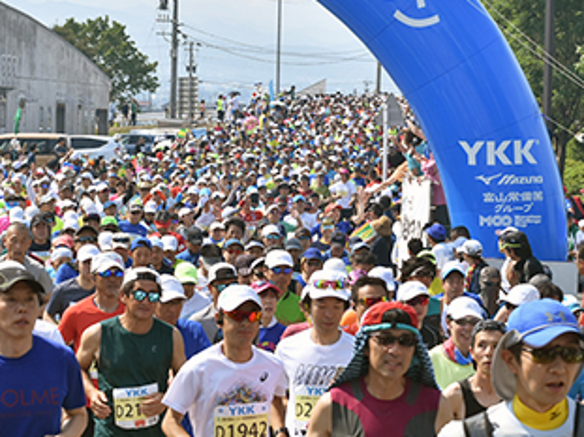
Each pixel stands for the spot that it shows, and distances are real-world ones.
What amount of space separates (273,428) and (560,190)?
9.75 metres

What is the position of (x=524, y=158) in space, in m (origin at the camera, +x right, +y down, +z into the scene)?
(2.79, -0.72, 14.75)

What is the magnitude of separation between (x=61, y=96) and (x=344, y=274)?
46.2 metres

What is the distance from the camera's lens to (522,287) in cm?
758

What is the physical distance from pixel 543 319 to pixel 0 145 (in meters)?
36.1

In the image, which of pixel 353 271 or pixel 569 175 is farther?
pixel 569 175

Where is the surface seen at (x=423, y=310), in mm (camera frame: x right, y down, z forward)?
(801, 563, 7481)

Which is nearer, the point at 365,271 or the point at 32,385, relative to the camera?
the point at 32,385

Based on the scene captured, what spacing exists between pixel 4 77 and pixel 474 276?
125ft

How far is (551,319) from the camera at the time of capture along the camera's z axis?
136 inches

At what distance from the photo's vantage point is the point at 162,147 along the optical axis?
39.6 metres

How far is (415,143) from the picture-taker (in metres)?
19.5

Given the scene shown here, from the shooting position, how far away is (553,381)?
133 inches

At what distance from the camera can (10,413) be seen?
4629 millimetres

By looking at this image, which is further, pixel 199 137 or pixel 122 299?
pixel 199 137

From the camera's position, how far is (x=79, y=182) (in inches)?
909

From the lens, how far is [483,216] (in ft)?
48.4

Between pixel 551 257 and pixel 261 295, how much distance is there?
828 centimetres

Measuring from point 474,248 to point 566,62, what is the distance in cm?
3230

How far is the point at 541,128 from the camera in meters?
14.9

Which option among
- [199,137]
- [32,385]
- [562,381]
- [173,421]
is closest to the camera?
[562,381]

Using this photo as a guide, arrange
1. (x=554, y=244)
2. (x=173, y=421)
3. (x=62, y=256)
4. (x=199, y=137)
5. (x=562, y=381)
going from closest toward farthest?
(x=562, y=381) → (x=173, y=421) → (x=62, y=256) → (x=554, y=244) → (x=199, y=137)

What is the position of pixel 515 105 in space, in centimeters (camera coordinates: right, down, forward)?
(267, -135, 1470)
